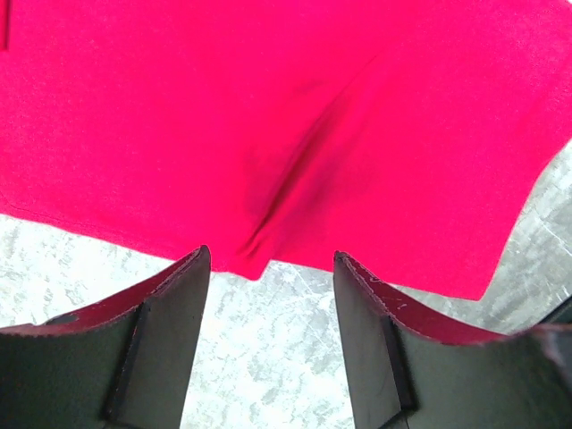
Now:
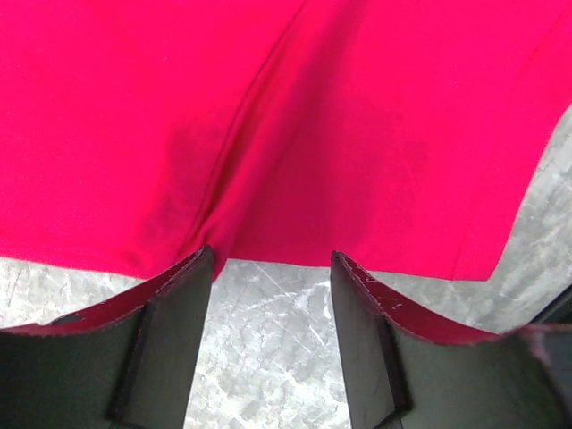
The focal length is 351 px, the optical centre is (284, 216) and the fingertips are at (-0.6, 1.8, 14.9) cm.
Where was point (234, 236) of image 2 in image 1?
[280, 242]
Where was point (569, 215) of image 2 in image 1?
[549, 252]
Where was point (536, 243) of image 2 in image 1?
[521, 273]
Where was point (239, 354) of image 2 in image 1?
[268, 343]
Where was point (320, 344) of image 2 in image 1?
[336, 342]
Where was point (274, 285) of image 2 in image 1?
[305, 286]
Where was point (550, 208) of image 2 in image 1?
[533, 245]
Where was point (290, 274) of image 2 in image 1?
[318, 278]
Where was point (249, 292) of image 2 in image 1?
[284, 290]
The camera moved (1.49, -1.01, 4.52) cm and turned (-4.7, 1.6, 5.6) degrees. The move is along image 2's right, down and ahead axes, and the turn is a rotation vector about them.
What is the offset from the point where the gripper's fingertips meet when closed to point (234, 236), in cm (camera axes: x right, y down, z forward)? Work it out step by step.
Match in image 1: (280, 242)
Lens distortion: small
Corrected for the turn = (280, 242) rotated by (4.7, -1.6, -5.6) degrees = (271, 214)
Parallax in x = 271 - 234 = 37 px
Pixels from centre = 271 - 284 = -13 px
Depth = (focal length * move right - pixels from centre * move ahead) / parallax = (351 * 1.49 - (-13) * 4.52) / 37 = (522.99 - (-58.76)) / 37 = 581.75 / 37 = 15.7 cm
Right of the camera = (x - centre x) * depth / focal length = (234 - 284) * 15.7 / 351 = -2.2 cm
Down from the camera = (y - centre y) * depth / focal length = (236 - 216) * 15.7 / 351 = 0.9 cm
Offset = (right, down, depth) - fingertips = (-2.2, 0.9, 15.7) - (-0.6, 1.8, 14.9) = (-1.6, -0.9, 0.8) cm
Between the fingers? maybe
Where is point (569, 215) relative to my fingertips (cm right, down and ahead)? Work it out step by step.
Match in image 1: (549, 252)
Lens distortion: small
Corrected for the turn = (549, 252) rotated by (4.7, -1.6, -5.6) degrees = (534, 198)
Parallax in x = 534 - 569 = -35 px
Pixels from centre = 534 - 284 = 250 px
Depth = (focal length * move right - pixels from centre * move ahead) / parallax = (351 * 1.49 - 250 * 4.52) / (-35) = (522.99 - 1130) / (-35) = -607.01 / (-35) = 17.3 cm
Right of the camera: about 14.3 cm
Down from the camera: about 0.0 cm
Offset = (right, down, depth) - fingertips = (14.3, 0.0, 17.3) - (-0.6, 1.8, 14.9) = (14.9, -1.8, 2.4) cm
Between the fingers? no
